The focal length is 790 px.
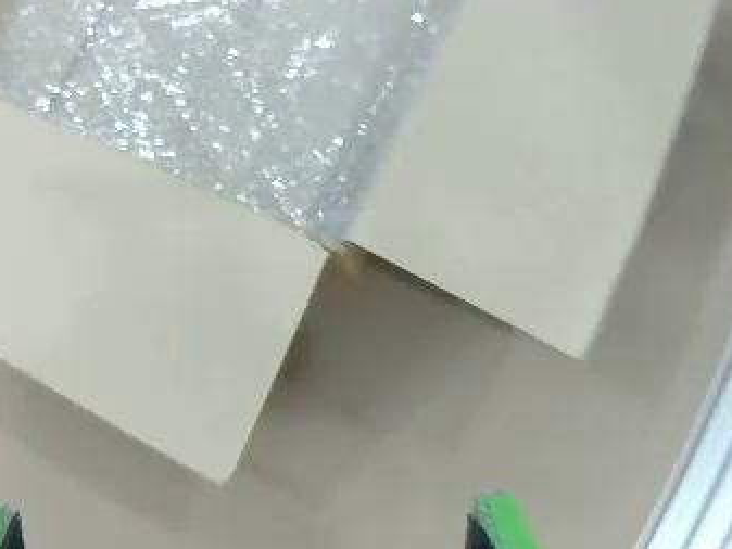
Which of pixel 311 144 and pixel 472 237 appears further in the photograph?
pixel 311 144

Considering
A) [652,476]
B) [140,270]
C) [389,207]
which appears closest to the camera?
[389,207]

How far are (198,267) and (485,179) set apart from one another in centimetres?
13.6

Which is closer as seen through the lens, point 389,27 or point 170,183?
point 170,183

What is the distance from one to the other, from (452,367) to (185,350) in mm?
149

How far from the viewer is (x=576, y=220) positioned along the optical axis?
0.348 m

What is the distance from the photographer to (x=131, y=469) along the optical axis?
0.432 metres

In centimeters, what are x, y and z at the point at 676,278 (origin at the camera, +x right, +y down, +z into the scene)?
(17.7, 0.1, 42.5)

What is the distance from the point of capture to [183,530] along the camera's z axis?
424 millimetres

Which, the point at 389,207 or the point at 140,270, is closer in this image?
the point at 389,207

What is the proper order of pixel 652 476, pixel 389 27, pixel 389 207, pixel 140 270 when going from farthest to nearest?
pixel 389 27, pixel 652 476, pixel 140 270, pixel 389 207

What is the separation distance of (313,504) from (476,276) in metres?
0.170

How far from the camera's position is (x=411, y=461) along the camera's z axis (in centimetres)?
42.2

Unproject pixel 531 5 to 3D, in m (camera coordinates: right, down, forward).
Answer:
(0.080, -0.125, 0.350)

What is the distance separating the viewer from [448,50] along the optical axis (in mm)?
341

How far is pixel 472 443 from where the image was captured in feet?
1.380

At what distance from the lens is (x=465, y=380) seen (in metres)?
0.426

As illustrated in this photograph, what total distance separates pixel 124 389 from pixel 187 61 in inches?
8.10

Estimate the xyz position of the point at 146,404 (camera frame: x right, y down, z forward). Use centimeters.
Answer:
(-10.6, 6.4, 36.9)

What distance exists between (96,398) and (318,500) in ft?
0.442

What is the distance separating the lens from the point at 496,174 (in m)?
0.342

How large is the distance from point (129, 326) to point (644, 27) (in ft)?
0.959

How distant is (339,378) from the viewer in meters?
0.432
